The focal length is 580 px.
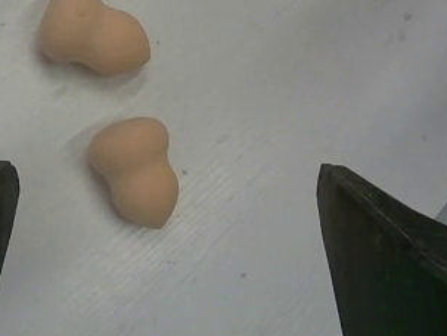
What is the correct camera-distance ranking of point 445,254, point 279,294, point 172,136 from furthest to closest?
point 279,294
point 172,136
point 445,254

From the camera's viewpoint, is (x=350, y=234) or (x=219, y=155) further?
(x=219, y=155)

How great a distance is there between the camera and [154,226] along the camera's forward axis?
0.942 ft

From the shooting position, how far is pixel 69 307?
0.940ft

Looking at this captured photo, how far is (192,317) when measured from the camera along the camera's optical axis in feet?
1.025

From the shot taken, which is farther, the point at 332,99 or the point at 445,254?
the point at 332,99

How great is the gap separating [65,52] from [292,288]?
18.1 centimetres

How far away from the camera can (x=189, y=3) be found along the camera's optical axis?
322mm

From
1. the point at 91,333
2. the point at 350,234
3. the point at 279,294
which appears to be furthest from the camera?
the point at 279,294

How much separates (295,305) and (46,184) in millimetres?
155

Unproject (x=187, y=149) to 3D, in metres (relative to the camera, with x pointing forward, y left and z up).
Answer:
(0.317, 0.020, 0.010)

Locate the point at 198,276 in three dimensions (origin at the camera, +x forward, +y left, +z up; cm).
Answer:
(31.5, 1.4, -5.7)

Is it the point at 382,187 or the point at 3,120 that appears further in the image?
the point at 382,187

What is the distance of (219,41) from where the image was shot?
32.8 centimetres

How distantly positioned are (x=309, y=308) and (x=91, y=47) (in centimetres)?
19.0

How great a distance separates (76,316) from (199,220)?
8.0cm

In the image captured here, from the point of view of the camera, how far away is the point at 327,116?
1.164 feet

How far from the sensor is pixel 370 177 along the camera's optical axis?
365 millimetres

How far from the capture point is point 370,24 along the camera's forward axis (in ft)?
1.225

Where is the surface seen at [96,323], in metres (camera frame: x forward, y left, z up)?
(0.292, 0.063, -0.077)

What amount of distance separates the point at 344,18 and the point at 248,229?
14.8 cm

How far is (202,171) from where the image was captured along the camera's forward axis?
0.320m

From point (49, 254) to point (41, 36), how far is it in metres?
0.107
